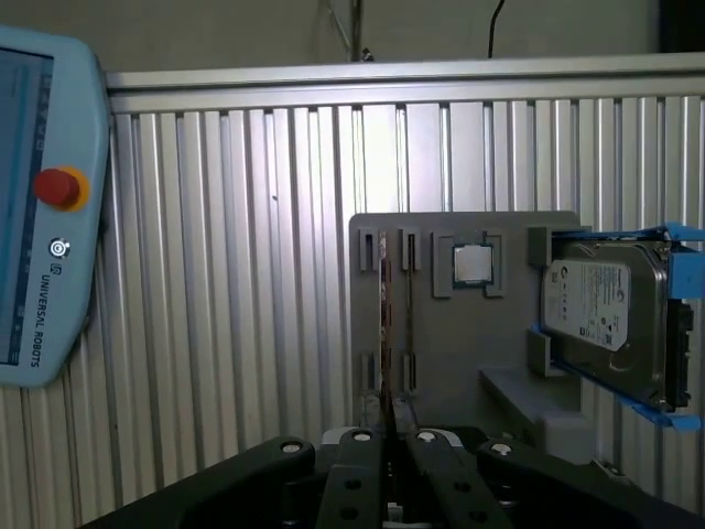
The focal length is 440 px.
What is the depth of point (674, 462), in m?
0.410
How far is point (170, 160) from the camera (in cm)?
38.7
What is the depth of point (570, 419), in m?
0.262
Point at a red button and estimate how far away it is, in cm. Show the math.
Pixel: (57, 187)
Opposite edges: (51, 205), (62, 171)
Span in pixels = sqrt((62 - 51)**2 + (205 - 171)**2) = 36 px
True span ~ 2.9 cm
Distance = focal length * true span / span in pixels = 440 * 2.9 / 36 = 35.4 cm
